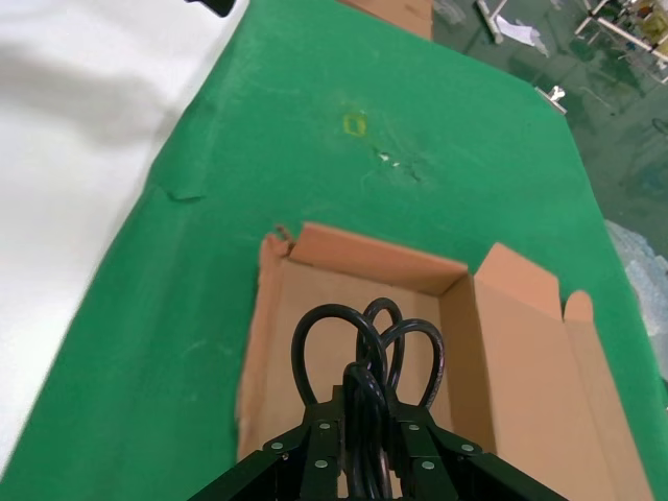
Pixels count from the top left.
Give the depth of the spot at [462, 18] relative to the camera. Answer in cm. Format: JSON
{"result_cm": 297.8}

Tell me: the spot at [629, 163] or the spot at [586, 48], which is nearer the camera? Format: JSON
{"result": "spot at [629, 163]"}

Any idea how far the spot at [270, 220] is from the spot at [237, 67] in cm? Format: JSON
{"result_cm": 20.8}

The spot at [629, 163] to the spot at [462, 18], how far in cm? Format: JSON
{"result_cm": 157.2}

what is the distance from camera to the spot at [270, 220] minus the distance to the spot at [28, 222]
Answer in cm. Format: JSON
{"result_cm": 8.1}

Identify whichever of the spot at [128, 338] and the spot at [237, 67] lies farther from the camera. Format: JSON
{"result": "spot at [237, 67]"}

